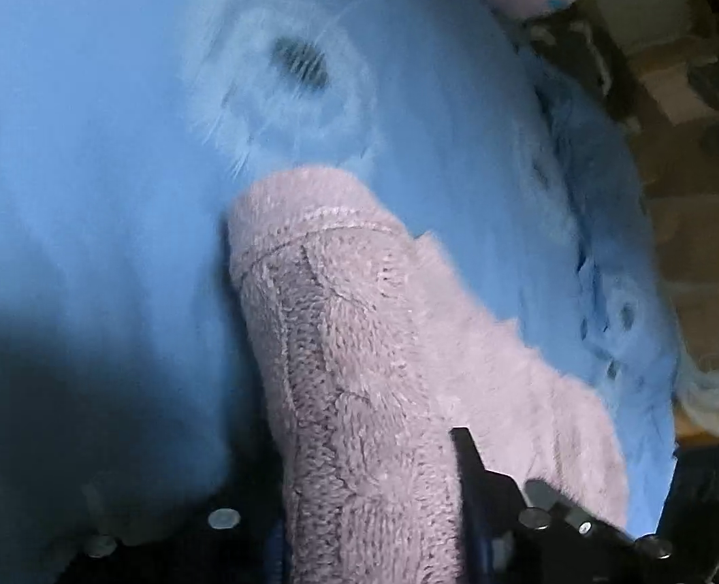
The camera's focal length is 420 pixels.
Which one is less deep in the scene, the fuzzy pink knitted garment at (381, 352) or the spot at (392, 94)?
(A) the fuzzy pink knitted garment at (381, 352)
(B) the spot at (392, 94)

(A) the fuzzy pink knitted garment at (381, 352)

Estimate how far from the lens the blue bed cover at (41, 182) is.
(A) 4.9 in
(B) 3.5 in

(B) 3.5 in

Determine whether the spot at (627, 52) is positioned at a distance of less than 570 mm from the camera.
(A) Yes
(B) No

(B) No

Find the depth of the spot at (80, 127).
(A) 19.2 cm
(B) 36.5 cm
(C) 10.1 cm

(C) 10.1 cm

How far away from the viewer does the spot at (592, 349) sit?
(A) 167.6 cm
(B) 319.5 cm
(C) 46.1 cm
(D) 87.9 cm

(C) 46.1 cm

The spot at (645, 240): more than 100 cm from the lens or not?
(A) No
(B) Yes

(A) No

